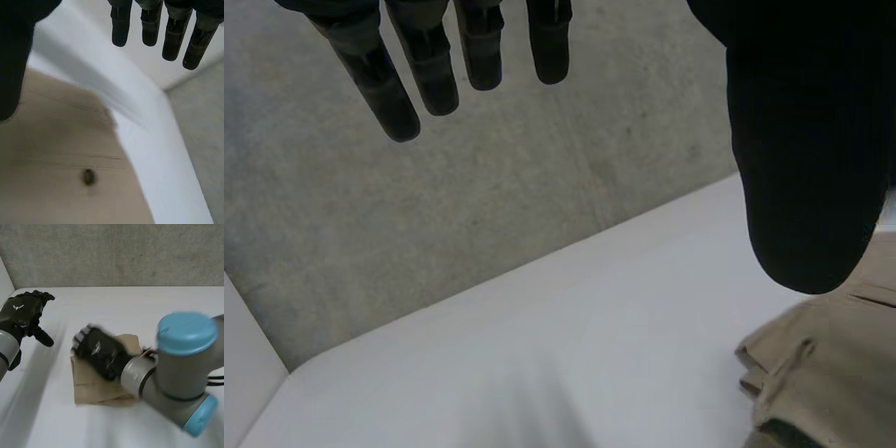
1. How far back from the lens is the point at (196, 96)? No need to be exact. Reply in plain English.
The photo places the point at (196, 96) at a depth of 783 mm.
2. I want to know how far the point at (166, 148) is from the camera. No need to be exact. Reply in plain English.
The point at (166, 148) has a depth from the camera of 562 mm.
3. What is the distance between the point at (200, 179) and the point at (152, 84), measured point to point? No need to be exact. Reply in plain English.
Taking depth into account, the point at (200, 179) and the point at (152, 84) are 419 mm apart.
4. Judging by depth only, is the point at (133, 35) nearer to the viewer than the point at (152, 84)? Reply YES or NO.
YES
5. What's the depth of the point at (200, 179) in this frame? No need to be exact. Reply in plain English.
Seen from the camera, the point at (200, 179) lies at a depth of 631 mm.
